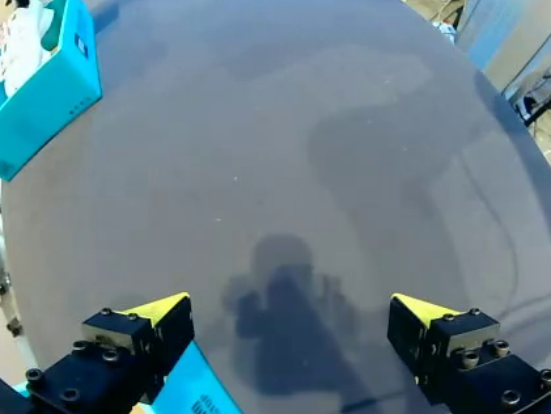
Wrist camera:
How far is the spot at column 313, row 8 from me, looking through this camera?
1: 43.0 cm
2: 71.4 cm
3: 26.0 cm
1
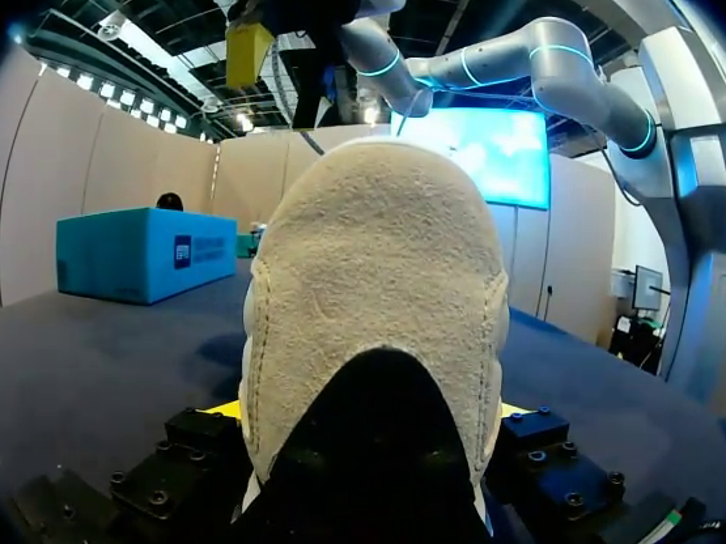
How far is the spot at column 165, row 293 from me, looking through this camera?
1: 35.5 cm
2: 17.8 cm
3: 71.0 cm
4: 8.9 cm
1
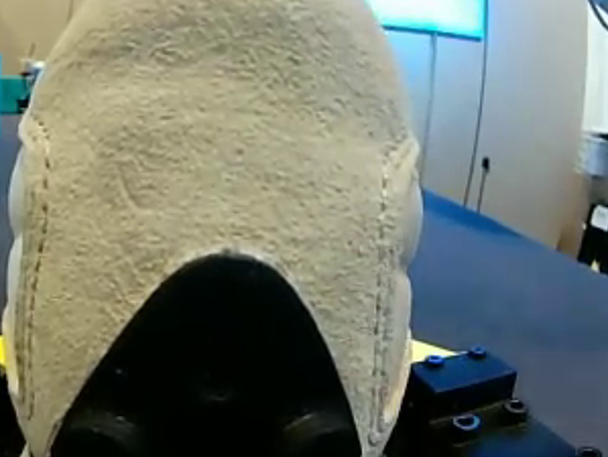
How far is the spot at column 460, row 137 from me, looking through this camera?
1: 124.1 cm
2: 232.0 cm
2
